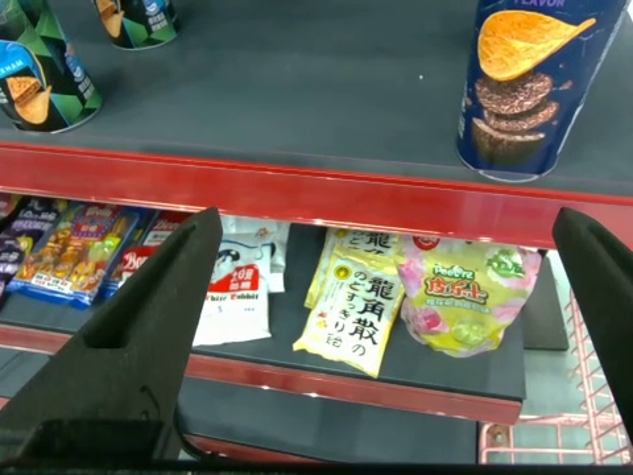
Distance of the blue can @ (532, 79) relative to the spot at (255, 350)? Around 53.2 cm.
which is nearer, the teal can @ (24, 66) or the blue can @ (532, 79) The blue can.
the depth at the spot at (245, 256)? Around 71.8 cm.
